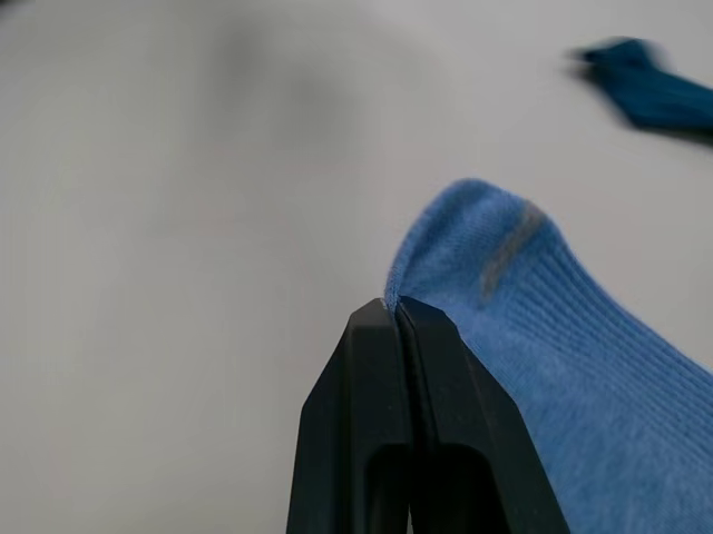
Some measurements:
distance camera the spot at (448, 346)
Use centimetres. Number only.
7.1
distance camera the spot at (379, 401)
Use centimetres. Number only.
6.2
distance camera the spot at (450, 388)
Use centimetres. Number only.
6.4
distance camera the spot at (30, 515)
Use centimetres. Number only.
7.8
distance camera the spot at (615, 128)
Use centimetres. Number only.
22.0
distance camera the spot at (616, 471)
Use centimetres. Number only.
9.6
